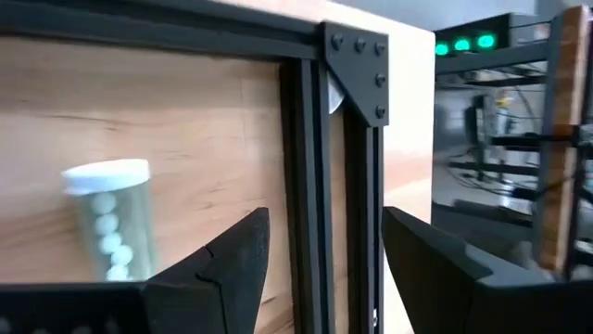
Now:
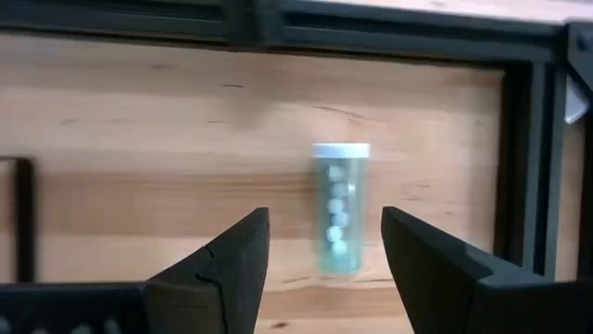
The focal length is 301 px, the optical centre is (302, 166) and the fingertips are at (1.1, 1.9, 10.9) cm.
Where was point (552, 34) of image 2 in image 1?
[313, 32]
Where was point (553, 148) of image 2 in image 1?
[323, 137]
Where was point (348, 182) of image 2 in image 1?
[125, 210]
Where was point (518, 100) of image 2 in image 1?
[293, 94]
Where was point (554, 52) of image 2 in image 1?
[316, 49]
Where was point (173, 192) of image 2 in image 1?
out of view
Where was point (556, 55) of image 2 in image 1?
[317, 52]
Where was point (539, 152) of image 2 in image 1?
[313, 143]
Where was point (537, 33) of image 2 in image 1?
[301, 30]
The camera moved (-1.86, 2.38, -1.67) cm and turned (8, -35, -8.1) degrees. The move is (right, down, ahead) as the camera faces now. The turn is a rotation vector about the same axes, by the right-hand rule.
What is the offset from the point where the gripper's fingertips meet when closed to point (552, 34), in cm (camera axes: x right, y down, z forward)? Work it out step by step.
Match in image 1: (313, 32)
Lens distortion: small
Without the rotation = (313, 32) rotated by (-8, 35, 8.1) degrees = (544, 71)
Parallax in y = 71 - 34 = 37 px
Pixels from centre = 71 - 166 = -95 px
Depth = (focal length * move down - pixels from centre * move ahead) / parallax = (301 * 2.38 - (-95) * (-1.67)) / 37 = (716.38 - 158.65) / 37 = 557.73 / 37 = 15.1 cm
Right of the camera: about 12.7 cm
Down from the camera: about -6.7 cm
Offset = (right, down, depth) - fingertips = (12.7, -6.7, 15.1) - (1.1, 1.9, 10.9) = (11.6, -8.6, 4.2) cm
Would closing now pinch that exact spot? no
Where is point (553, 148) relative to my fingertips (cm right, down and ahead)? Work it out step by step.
Match in image 1: (323, 137)
Lens distortion: small
Without the rotation = (323, 137) rotated by (-8, 35, 8.1) degrees = (547, 198)
Parallax in y = 198 - 148 = 50 px
Pixels from centre = 198 - 166 = 32 px
Depth = (focal length * move down - pixels from centre * move ahead) / parallax = (301 * 2.38 - 32 * (-1.67)) / 50 = (716.38 - (-53.44)) / 50 = 769.82 / 50 = 15.4 cm
Right of the camera: about 13.0 cm
Down from the camera: about -0.9 cm
Offset = (right, down, depth) - fingertips = (13.0, -0.9, 15.4) - (1.1, 1.9, 10.9) = (11.9, -2.8, 4.5) cm
Would closing now pinch that exact spot? no
